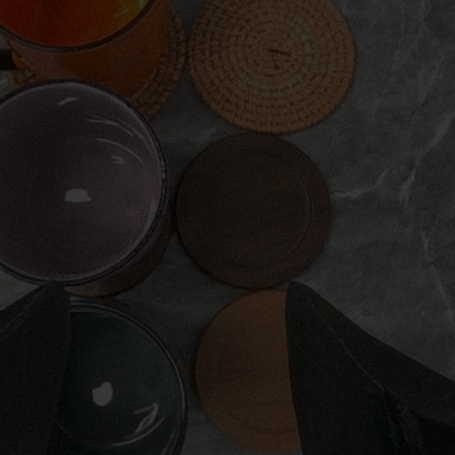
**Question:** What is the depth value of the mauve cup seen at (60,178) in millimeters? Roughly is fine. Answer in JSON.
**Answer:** {"value_mm": 330}

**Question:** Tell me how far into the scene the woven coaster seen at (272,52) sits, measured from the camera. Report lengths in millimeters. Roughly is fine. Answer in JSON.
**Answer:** {"value_mm": 347}

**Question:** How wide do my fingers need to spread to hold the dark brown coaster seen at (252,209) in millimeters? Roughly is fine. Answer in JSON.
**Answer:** {"value_mm": 90}

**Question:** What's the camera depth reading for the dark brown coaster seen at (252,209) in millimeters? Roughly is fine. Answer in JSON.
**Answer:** {"value_mm": 337}

